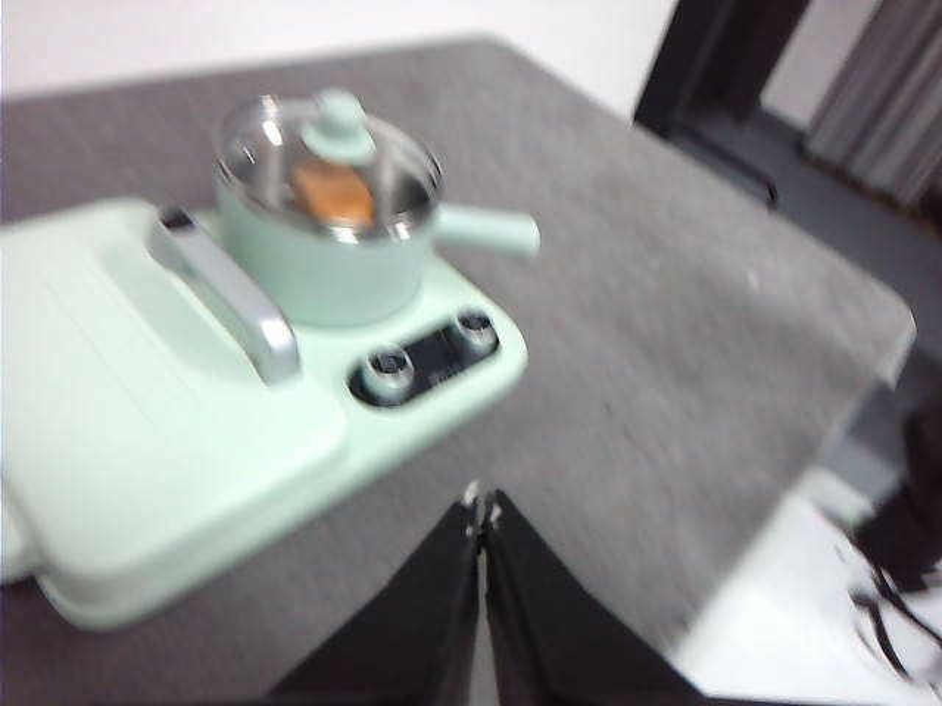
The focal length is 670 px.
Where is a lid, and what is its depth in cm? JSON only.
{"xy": [321, 165], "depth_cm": 45.3}
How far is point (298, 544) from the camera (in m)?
0.426
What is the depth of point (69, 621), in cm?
36.4
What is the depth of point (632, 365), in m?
0.632
